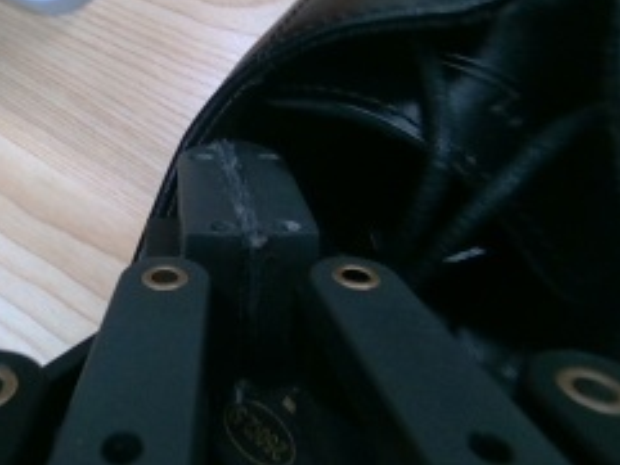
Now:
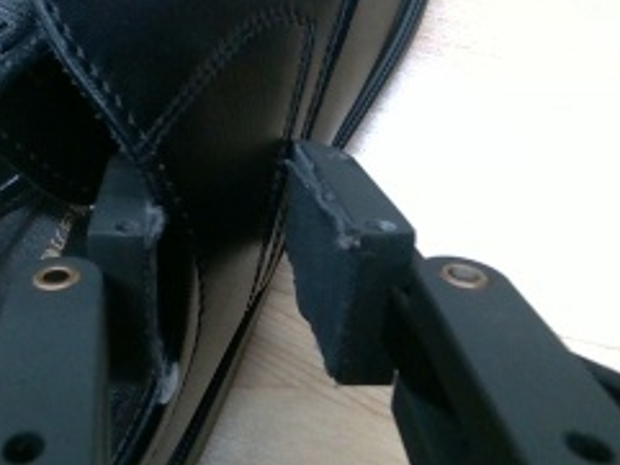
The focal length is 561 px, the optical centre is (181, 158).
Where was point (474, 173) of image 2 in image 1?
out of view
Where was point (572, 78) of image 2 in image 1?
out of view
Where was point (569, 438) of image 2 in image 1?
on the gripper
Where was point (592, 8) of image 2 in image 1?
out of view
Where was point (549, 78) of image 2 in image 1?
out of view
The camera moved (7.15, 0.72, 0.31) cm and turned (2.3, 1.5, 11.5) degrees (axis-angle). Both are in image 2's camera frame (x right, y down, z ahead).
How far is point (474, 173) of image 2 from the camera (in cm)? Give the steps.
In image 1: out of view, so can't triangulate
Estimated depth ≈ 14.9 cm
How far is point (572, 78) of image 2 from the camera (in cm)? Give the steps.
In image 1: out of view, so can't triangulate
Estimated depth ≈ 14.7 cm
